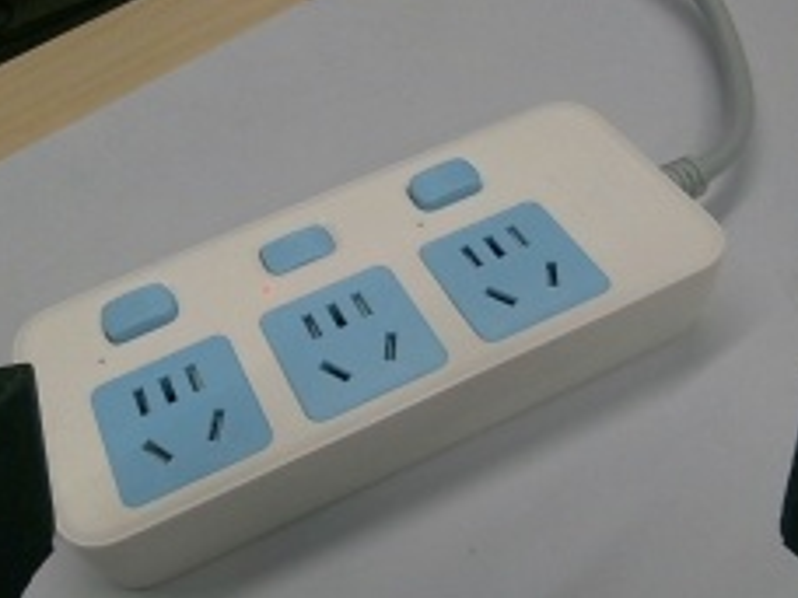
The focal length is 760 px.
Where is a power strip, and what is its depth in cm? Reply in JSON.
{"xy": [264, 372], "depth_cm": 17.1}
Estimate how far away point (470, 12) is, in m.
0.287
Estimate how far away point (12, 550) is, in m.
0.083
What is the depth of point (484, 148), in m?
0.202
